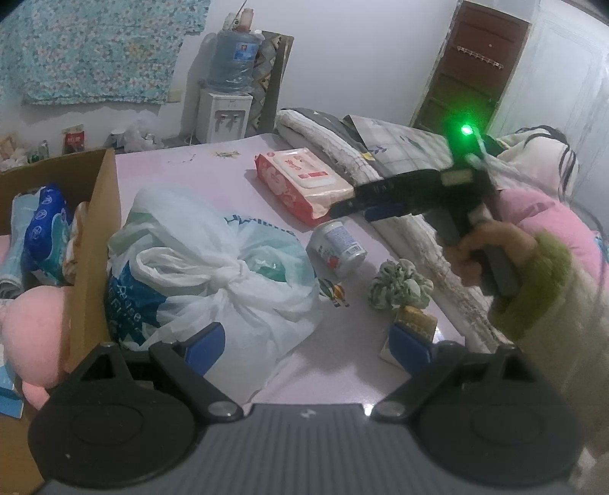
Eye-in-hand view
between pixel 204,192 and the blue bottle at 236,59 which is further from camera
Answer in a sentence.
The more distant is the blue bottle at 236,59.
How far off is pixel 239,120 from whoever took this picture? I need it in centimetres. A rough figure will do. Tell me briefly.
Maybe 157 centimeters.
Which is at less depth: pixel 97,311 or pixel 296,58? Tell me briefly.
Pixel 97,311.
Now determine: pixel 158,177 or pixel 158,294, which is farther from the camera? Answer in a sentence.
The more distant is pixel 158,177.
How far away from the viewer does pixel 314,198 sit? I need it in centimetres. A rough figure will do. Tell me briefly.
44 centimeters from the camera.
